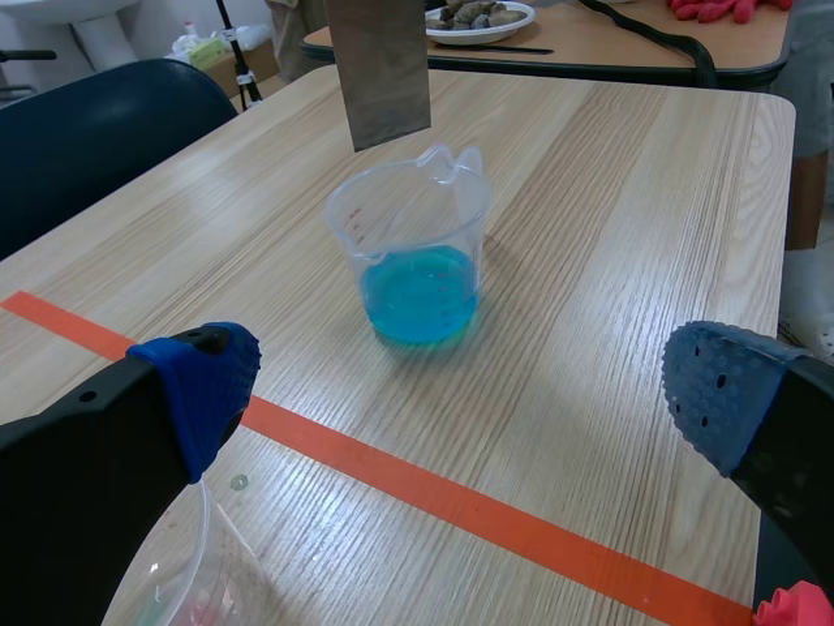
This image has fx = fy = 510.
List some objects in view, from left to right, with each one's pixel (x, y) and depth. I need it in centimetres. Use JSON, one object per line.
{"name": "dark blue chair", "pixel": [63, 150], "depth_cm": 55.5}
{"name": "clear plastic cup", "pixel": [167, 600], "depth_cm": 23.1}
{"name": "black tripod", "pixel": [246, 82], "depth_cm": 176.3}
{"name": "measuring cup", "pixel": [411, 232], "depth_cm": 35.0}
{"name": "white plate", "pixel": [491, 34], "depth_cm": 69.4}
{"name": "orange tape strip", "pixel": [643, 587], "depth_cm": 21.2}
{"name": "black strap", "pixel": [705, 72], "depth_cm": 55.1}

